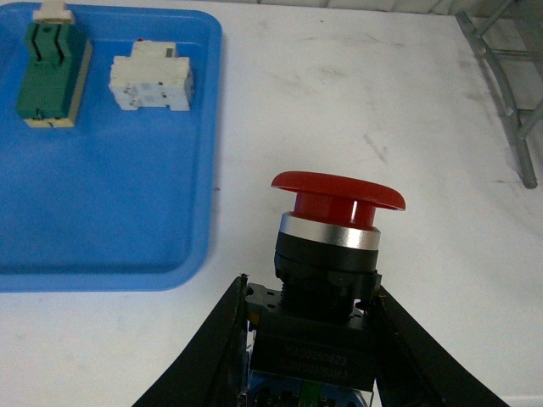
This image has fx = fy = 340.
Prompt: How far back from the lens is the blue tray seen at x=128, y=225?
Response: It's about 30.8 centimeters away.

Prompt: Which has more distance from the camera: the spot at x=48, y=367 or the red-capped button seen at x=338, y=191?
Response: The spot at x=48, y=367 is farther.

Prompt: Checking: how far is the spot at x=294, y=220 from my camera right now?
Response: Roughly 8.9 centimeters.

Prompt: What depth would a depth sensor at the camera report for the spot at x=164, y=103?
Response: The depth is 36.4 centimeters.

